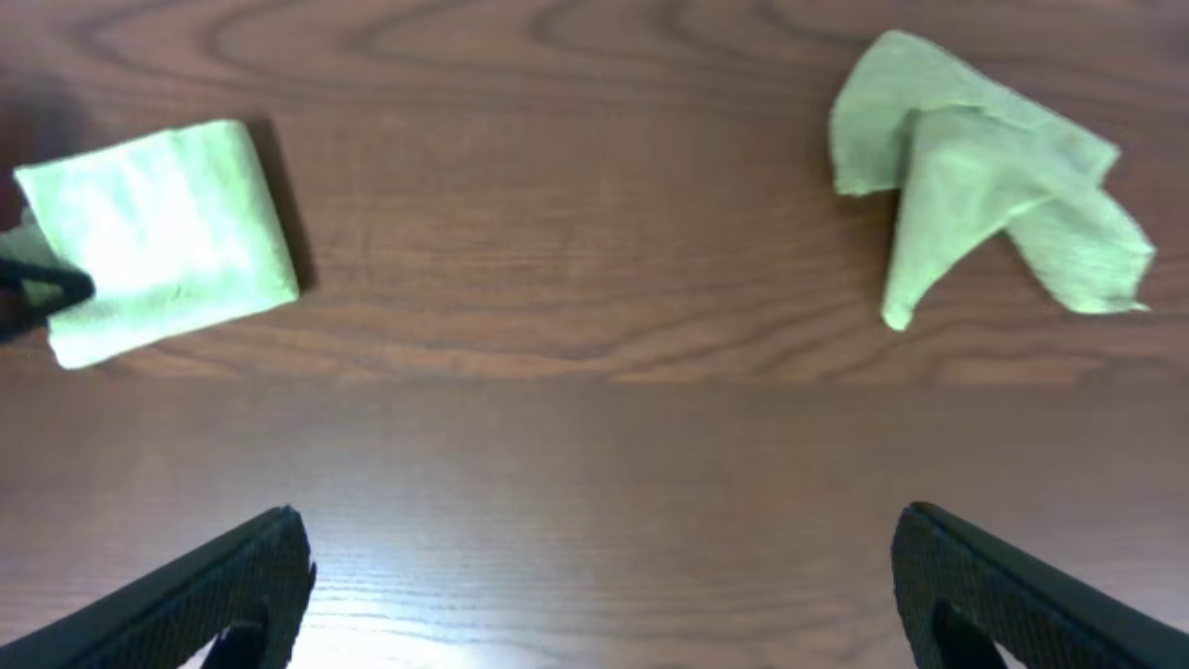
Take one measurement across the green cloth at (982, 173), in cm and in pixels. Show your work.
Real size ≈ 19.5 cm
Edges: (837, 185), (1111, 163)
Size in the image = √((1111 − 837)² + (185 − 163)²) = 275 px
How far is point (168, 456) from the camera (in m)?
0.39
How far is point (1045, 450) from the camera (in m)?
0.41
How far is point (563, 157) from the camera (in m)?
0.42
